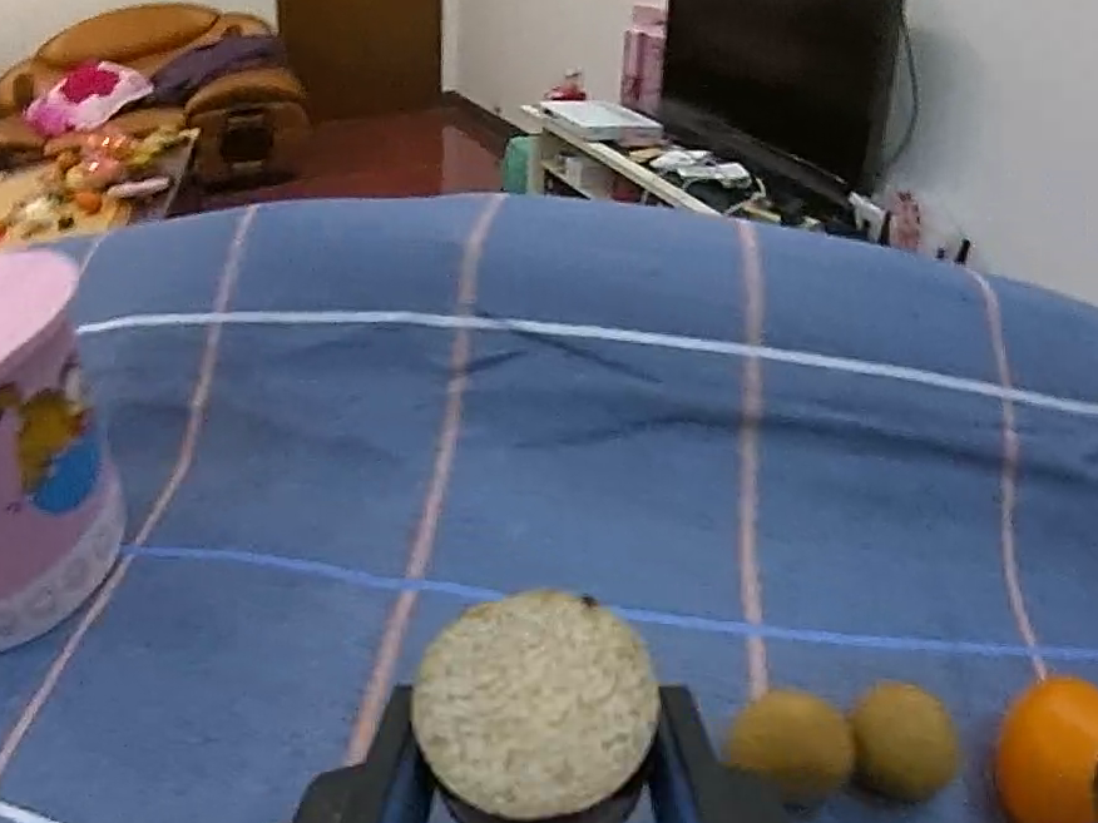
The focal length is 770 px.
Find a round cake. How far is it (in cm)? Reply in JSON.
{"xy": [537, 707], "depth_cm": 10.0}
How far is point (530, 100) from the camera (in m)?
2.973
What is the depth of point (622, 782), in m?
0.093
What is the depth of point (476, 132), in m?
3.533
